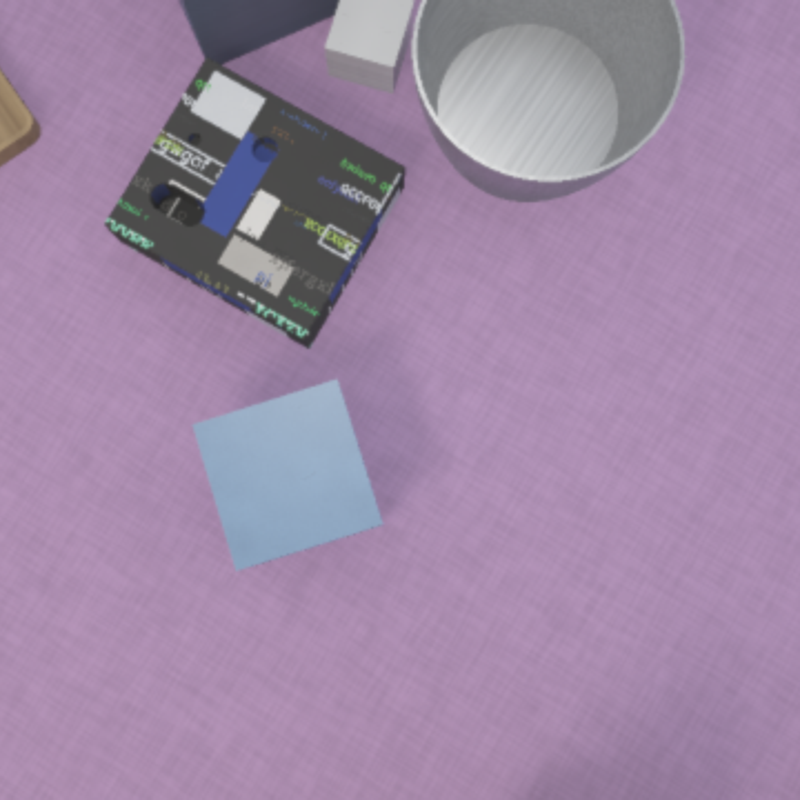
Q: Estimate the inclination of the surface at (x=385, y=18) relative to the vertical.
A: 90°
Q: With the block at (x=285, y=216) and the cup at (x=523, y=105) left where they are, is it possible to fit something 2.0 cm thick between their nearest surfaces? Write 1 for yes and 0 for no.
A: 0
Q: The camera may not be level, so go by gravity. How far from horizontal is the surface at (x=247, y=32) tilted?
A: 90°
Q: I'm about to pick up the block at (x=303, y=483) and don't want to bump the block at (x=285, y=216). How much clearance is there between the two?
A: 1.8 cm
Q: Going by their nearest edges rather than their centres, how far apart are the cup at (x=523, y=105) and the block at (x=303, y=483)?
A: 7.3 cm
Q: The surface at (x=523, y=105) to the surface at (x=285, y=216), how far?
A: 8.8 cm
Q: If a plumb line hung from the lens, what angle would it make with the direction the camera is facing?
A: 6°
